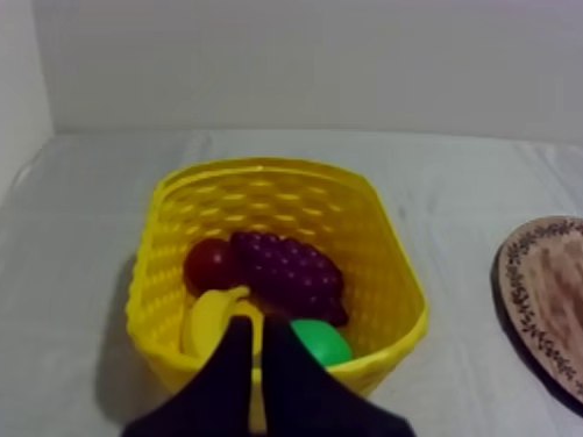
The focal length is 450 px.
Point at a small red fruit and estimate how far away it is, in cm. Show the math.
Pixel: (208, 262)
Endpoints: (183, 274), (233, 258)
Span in the image = √((233 - 183)² + (274 - 258)²) = 52 px
Real span ≈ 4.6 cm
Distance = focal length · real span / span in the image = 450 · 4.6 / 52 = 39.8 cm
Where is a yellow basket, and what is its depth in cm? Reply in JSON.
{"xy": [257, 172], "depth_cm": 40.5}
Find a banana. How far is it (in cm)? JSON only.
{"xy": [210, 316], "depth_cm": 35.3}
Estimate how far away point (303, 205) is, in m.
0.412
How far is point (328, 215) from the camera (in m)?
0.402
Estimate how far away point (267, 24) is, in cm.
59.9
